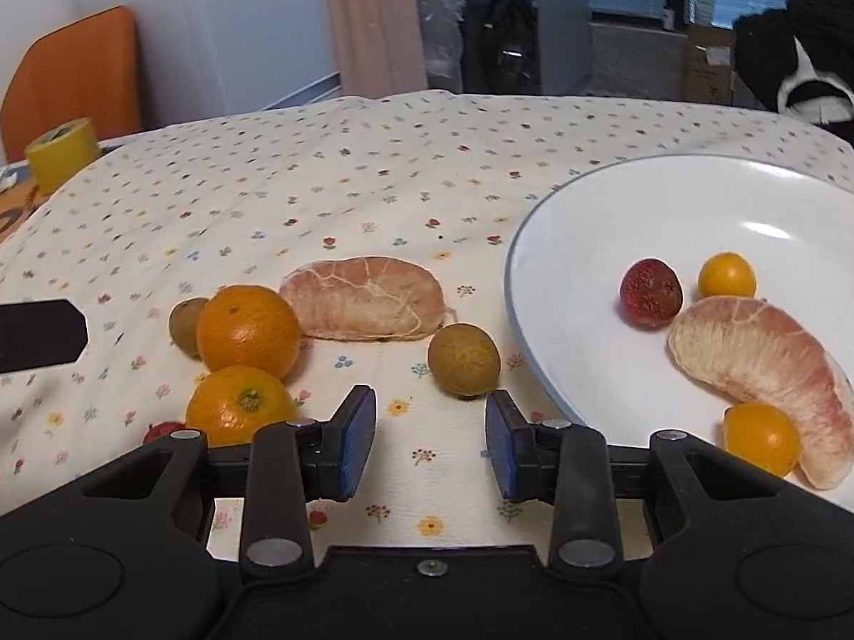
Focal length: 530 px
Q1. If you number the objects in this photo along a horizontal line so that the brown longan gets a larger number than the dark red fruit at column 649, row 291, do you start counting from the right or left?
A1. right

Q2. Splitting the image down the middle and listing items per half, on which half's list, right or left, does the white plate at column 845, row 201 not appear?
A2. left

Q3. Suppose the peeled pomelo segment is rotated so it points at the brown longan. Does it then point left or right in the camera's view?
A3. left

